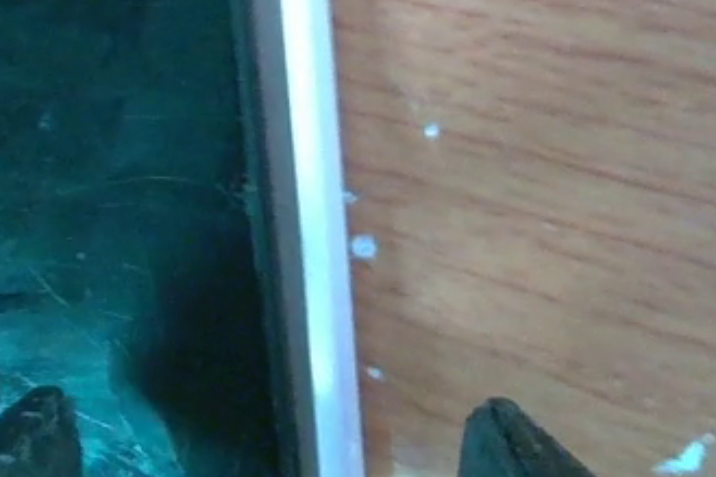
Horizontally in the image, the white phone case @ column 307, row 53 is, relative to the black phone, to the right.
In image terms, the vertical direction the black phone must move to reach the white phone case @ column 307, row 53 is up.
